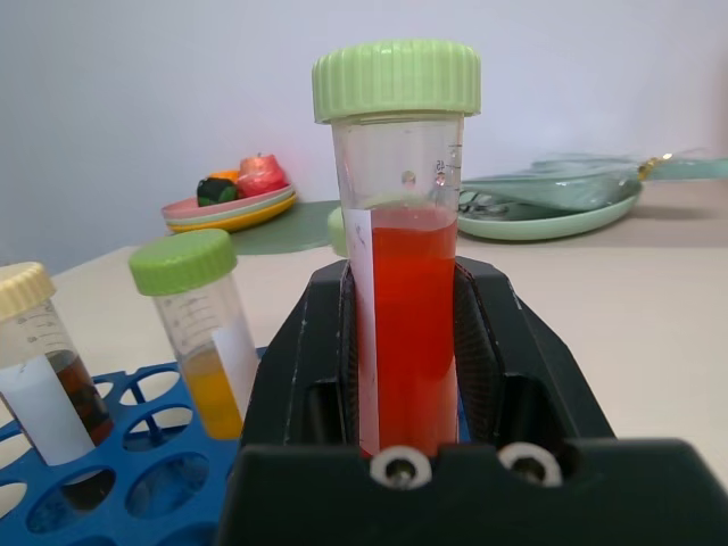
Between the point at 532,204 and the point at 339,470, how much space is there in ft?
1.245

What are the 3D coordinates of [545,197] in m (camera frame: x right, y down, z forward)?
(0.160, -0.064, 0.387)

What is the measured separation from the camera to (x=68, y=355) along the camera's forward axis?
0.552 feet

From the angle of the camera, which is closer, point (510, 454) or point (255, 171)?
point (510, 454)

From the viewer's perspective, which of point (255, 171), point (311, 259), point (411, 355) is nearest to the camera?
point (411, 355)

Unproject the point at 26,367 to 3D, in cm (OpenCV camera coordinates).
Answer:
(-11.5, 3.3, 15.4)

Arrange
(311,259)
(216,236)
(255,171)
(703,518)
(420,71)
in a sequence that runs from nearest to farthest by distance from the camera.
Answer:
(703,518)
(420,71)
(216,236)
(311,259)
(255,171)

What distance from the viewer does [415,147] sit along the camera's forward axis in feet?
0.267

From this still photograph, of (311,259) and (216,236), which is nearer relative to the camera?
(216,236)

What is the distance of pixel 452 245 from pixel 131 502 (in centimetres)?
13.4

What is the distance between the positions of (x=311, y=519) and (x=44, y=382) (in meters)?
0.151

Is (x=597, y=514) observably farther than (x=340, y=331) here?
No

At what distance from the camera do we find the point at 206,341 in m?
0.150

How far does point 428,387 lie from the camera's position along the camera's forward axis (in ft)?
0.320

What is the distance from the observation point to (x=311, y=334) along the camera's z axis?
0.073 metres

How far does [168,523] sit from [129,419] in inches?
2.95

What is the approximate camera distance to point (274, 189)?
2.280 ft

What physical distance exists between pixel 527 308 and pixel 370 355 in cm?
3.3

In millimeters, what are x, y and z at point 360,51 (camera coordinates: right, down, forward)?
(0, -35, 72)

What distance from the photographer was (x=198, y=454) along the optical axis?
156 millimetres

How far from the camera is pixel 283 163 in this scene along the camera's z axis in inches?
27.81

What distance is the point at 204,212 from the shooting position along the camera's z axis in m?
0.611

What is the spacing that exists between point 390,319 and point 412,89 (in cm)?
4.3
